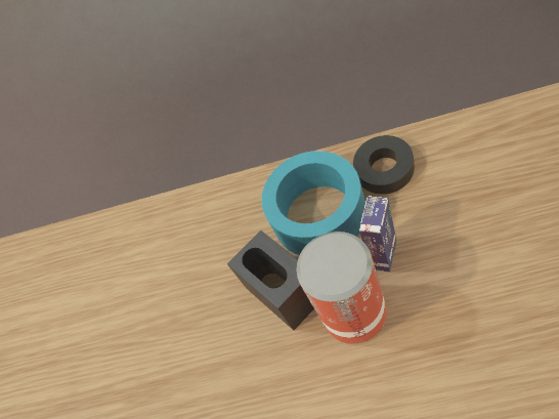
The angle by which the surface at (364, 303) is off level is 90 degrees.
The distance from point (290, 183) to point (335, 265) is 0.190 m.
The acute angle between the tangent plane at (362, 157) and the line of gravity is 89 degrees.
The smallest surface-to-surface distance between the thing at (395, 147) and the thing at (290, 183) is 0.005 m.
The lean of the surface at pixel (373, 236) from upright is 1 degree.
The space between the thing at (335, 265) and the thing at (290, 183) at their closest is 0.041 m.
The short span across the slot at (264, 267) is 0.025 m.
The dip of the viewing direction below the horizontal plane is 55 degrees.
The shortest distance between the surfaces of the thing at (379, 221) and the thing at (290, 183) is 0.021 m.
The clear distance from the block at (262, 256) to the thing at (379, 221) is 0.056 m.
